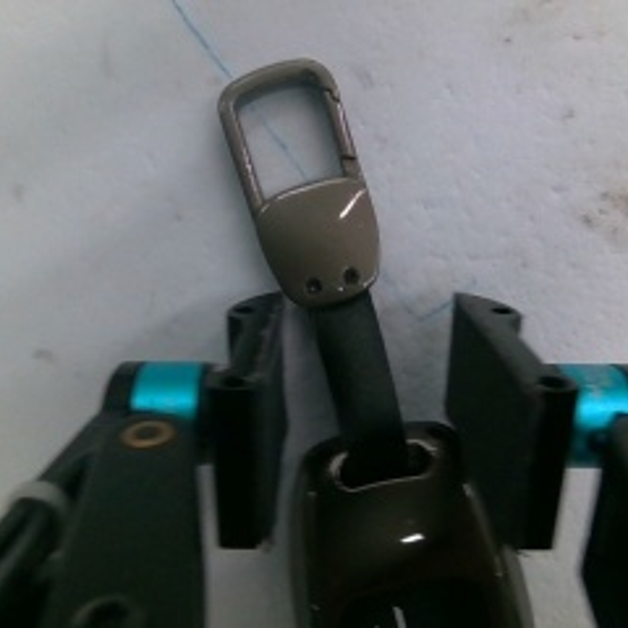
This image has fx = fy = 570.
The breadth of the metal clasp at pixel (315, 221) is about 2.0 cm.
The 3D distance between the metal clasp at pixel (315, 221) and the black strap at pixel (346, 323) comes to 1.8 cm.
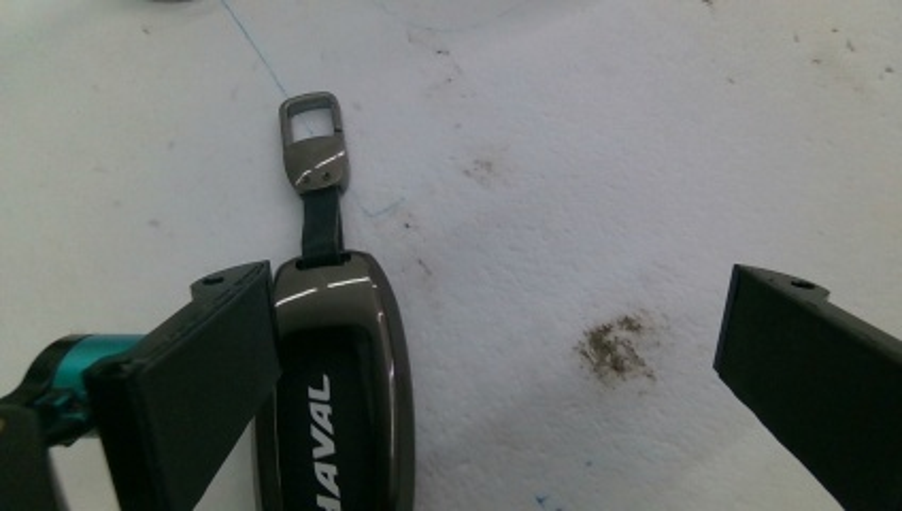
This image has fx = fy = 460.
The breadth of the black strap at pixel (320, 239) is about 1.1 cm.
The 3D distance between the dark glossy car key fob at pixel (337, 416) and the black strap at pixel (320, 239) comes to 5.1 cm.
